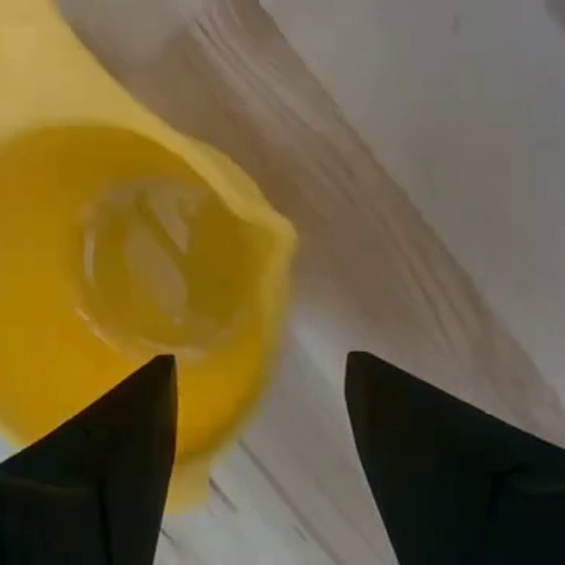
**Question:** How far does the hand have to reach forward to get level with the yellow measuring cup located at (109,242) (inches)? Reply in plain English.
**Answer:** Looking down the gripper's axis, the fingertips are behind the yellow measuring cup located at (109,242) by 1.5 in.

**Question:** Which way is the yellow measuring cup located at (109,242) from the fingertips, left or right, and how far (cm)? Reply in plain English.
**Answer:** Taken left-right from the claw, the yellow measuring cup located at (109,242) is located 3.9 cm left.

